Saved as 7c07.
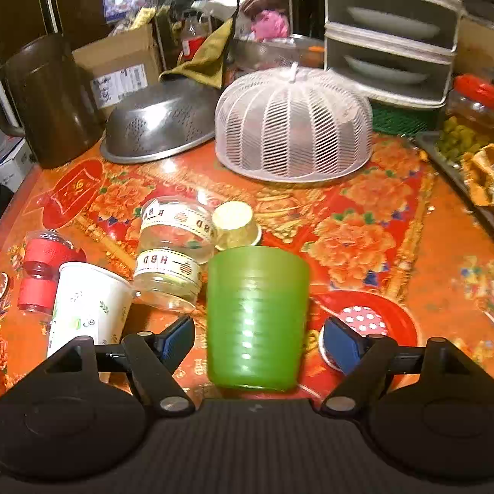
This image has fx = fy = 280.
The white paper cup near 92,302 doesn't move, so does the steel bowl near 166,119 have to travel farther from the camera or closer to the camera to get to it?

Closer.

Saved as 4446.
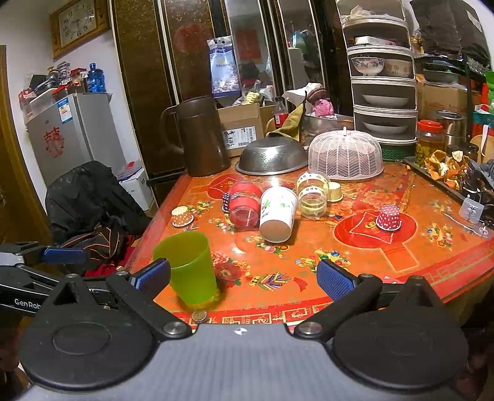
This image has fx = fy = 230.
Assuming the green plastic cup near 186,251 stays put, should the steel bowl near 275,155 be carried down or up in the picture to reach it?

Down.

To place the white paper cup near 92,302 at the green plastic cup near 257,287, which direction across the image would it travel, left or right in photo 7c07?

Right.

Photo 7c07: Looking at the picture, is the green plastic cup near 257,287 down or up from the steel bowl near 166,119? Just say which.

Down.

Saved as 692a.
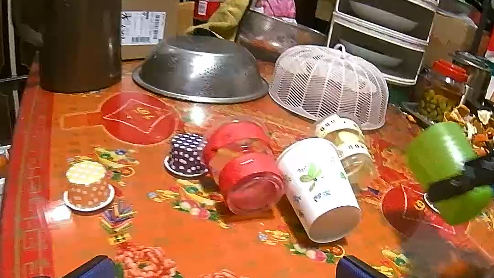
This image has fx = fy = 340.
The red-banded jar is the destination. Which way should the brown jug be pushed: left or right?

Right.

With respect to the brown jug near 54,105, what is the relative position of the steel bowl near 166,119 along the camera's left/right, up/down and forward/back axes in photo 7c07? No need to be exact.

223 millimetres right, then 60 millimetres down, then 26 millimetres forward.

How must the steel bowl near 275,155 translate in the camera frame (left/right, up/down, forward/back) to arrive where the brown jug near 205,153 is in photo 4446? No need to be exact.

216 millimetres left, then 18 millimetres up, then 56 millimetres forward.

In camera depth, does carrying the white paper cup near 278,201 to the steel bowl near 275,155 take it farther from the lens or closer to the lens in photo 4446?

Farther.

